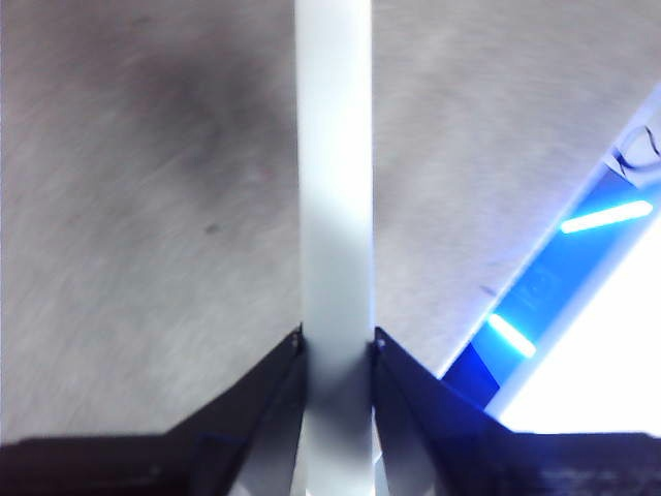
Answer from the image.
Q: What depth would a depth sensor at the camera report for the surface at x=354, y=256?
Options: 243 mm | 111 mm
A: 111 mm
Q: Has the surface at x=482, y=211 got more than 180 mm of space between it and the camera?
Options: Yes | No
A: Yes
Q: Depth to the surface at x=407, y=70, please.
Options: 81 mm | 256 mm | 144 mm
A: 256 mm
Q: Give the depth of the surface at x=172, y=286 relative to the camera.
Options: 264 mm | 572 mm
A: 264 mm
